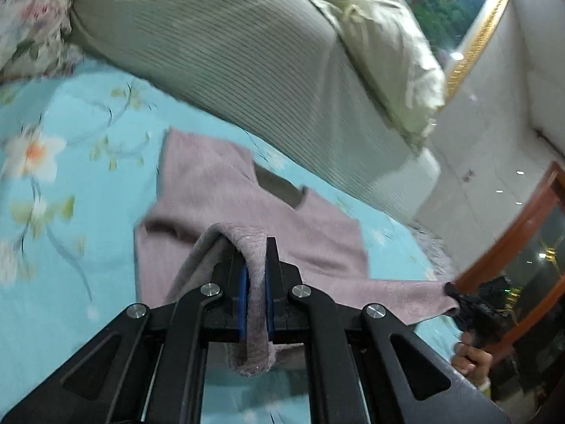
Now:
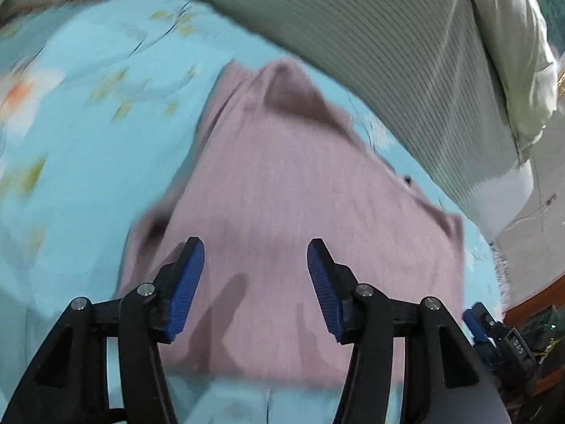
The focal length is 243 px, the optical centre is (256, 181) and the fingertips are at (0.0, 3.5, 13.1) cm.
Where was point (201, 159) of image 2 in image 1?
[165, 191]
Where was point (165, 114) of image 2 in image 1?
[138, 165]
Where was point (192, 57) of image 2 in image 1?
[145, 125]
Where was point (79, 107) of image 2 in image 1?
[84, 163]
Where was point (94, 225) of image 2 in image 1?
[114, 233]
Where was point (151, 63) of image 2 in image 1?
[121, 131]
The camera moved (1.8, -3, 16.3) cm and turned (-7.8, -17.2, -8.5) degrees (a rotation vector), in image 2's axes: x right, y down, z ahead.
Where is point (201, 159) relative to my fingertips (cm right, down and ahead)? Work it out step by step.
Same point in image 1: (165, 191)
Lens distortion: too large to triangulate
Estimated depth ≈ 18.9 cm
Right of the camera = (x - centre x) · depth / focal length = (201 - 256) · 18.9 / 243 = -4.3 cm
Down from the camera = (y - centre y) · depth / focal length = (159 - 181) · 18.9 / 243 = -1.7 cm
Offset = (right, down, depth) - fingertips = (-4.3, -1.7, 18.9) - (0.0, 3.5, 13.1) = (-4.3, -5.2, 5.8) cm
Would the fingertips close on that exact spot? no
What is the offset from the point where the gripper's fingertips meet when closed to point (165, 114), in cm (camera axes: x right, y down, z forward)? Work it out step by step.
Same point in image 1: (138, 165)
Lens distortion: too large to triangulate
Estimated depth ≈ 20.5 cm
Right of the camera ≈ -8.3 cm
Down from the camera ≈ -6.1 cm
Offset = (right, down, depth) - fingertips = (-8.3, -6.1, 20.5) - (0.0, 3.5, 13.1) = (-8.3, -9.6, 7.4) cm
Would the fingertips close on that exact spot? no
